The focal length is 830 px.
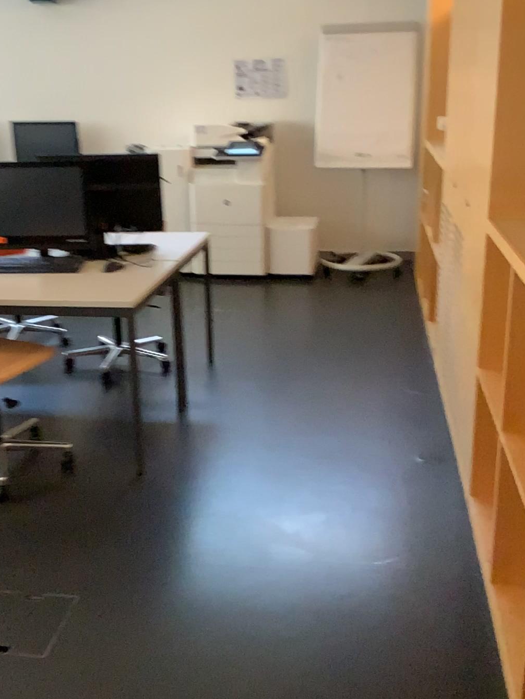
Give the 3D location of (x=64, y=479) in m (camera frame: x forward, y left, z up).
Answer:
(3.26, 0.78, -0.51)

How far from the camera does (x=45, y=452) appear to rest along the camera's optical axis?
11.0 ft

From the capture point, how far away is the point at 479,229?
266 centimetres

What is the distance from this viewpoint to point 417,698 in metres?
2.16

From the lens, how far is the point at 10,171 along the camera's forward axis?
11.7ft

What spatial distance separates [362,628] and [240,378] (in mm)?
2018

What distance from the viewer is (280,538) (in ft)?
9.44

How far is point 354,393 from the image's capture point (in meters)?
4.16

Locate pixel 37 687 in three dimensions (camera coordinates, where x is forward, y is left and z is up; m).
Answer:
(2.20, 0.59, -0.89)

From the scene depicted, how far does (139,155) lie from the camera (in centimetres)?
393

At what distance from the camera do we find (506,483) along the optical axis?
2.00 meters

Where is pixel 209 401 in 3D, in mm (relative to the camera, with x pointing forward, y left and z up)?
(3998, 253, -250)

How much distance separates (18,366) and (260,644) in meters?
1.47

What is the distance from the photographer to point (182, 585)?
2627 mm

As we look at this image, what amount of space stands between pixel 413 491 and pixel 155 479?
99 centimetres

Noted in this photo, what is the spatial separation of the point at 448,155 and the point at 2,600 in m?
2.09

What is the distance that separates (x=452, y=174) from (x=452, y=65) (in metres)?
0.37

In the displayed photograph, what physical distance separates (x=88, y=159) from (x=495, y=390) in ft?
7.36
